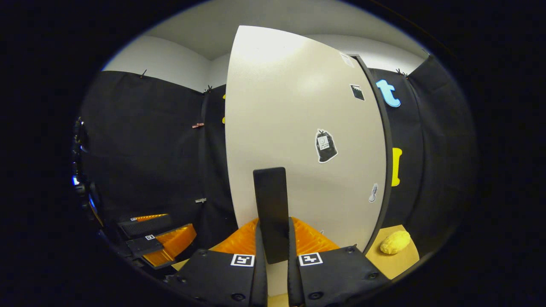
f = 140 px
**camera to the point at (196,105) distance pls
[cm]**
about 58.7 cm

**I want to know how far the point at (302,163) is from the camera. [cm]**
about 14.2 cm

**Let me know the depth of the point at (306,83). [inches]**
about 5.7 in

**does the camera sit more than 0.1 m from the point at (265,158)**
yes

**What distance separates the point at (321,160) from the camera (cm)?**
about 14.4 cm

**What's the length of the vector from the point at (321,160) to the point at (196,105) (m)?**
about 0.708 m

